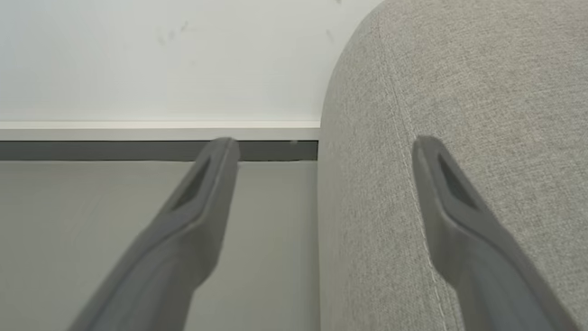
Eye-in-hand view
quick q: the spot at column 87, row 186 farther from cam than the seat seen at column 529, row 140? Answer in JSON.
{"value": true}
